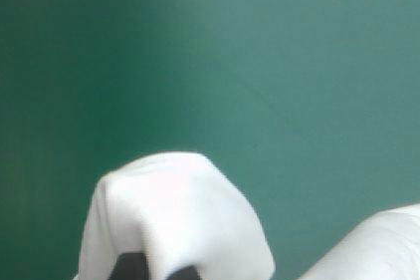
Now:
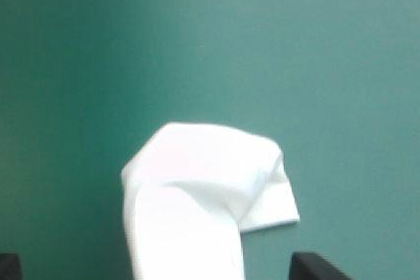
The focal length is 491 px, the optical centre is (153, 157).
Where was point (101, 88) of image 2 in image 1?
[143, 59]
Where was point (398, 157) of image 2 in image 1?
[353, 91]
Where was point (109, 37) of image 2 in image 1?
[148, 24]
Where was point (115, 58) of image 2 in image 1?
[153, 38]
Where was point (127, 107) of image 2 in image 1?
[163, 71]
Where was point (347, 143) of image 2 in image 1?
[318, 84]
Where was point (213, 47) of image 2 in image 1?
[222, 26]
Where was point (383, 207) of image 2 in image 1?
[343, 123]
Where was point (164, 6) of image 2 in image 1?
[186, 1]
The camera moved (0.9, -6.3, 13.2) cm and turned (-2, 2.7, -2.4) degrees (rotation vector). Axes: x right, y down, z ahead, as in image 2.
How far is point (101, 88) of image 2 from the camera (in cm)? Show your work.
Match in image 1: (143, 59)
Lens distortion: small
Without the rotation = (143, 59) rotated by (2, -2.7, 2.4) degrees = (124, 40)
Shift in y = 40 - 88 = -48 px
Pixels from centre = 40 - 157 = -117 px
Depth = (focal length · move down - pixels from centre · move ahead) / shift = (491 · (-6.3) - (-117) · 13.2) / (-48) = (-3093.3 - (-1544.4)) / (-48) = -1548.9 / (-48) = 32.3 cm
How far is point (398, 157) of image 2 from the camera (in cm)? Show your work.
Match in image 1: (353, 91)
Lens distortion: small
Without the rotation = (353, 91) rotated by (2, -2.7, 2.4) degrees = (330, 83)
Shift in y = 83 - 157 = -74 px
Pixels from centre = 83 - 157 = -74 px
Depth = (focal length · move down - pixels from centre · move ahead) / shift = (491 · (-6.3) - (-74) · 13.2) / (-74) = (-3093.3 - (-976.8)) / (-74) = -2116.5 / (-74) = 28.6 cm
